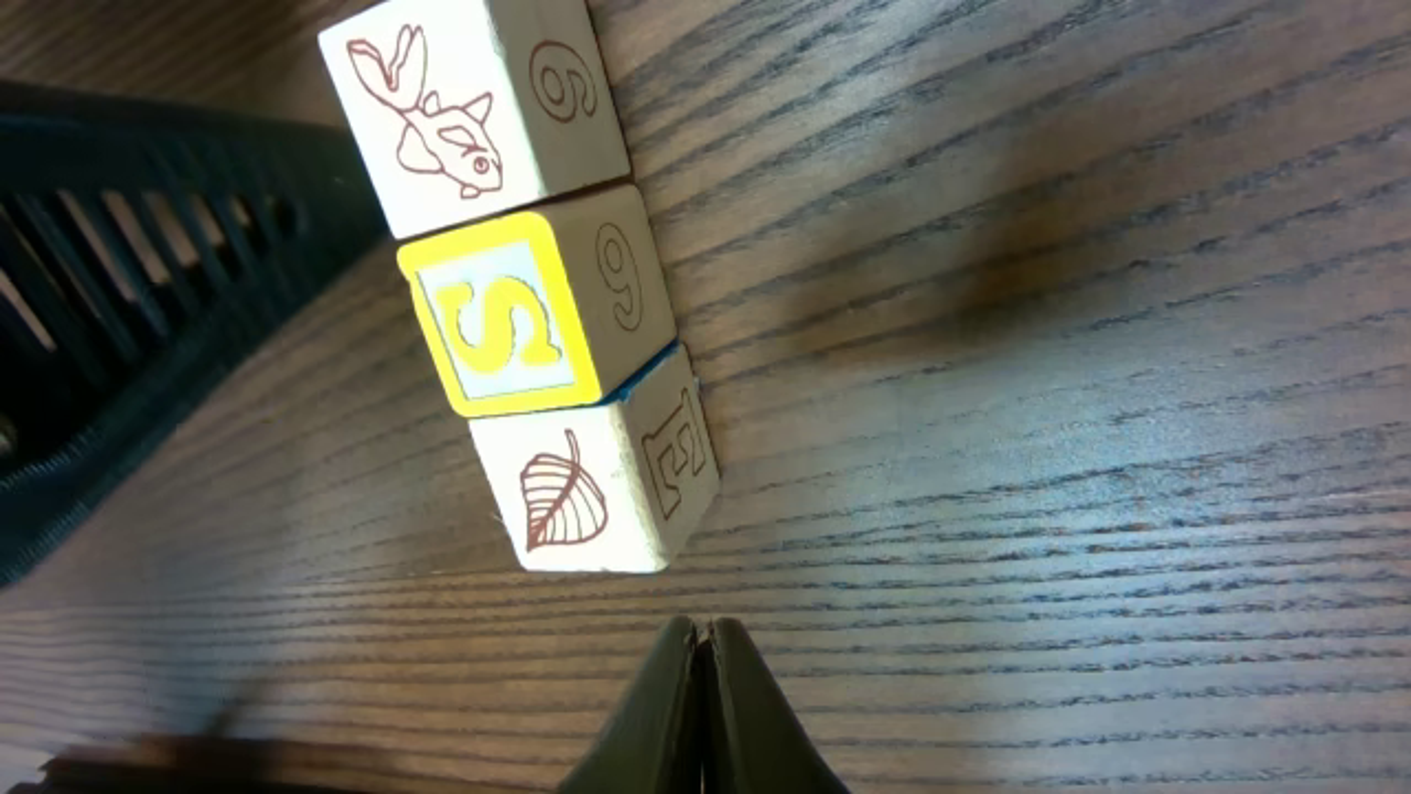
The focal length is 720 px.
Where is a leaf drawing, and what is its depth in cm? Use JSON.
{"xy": [565, 506], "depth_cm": 12.0}
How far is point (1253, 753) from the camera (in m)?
0.128
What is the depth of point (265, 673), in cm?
24.0
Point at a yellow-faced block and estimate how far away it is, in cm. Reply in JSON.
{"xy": [545, 320], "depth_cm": 10.8}
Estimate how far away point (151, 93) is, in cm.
15.9
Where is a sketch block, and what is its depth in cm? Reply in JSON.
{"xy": [468, 76], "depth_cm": 9.9}
